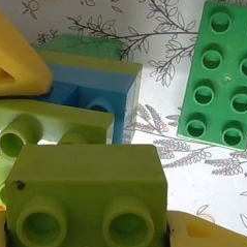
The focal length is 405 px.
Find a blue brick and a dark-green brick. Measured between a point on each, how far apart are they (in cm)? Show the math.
Blue brick: at (94, 90), depth: about 13.0 cm
Dark-green brick: at (230, 74), depth: about 17.3 cm
Difference across the image: about 6.0 cm
Depth difference = 17.3 - 13.0 = 4.3 cm
Straight-line distance = sqrt(difference across the image^2 + depth difference^2) = sqrt(6.0^2 + 4.3^2) = 7.4 cm
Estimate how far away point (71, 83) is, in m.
0.131
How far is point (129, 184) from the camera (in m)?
0.076
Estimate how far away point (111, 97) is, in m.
0.130
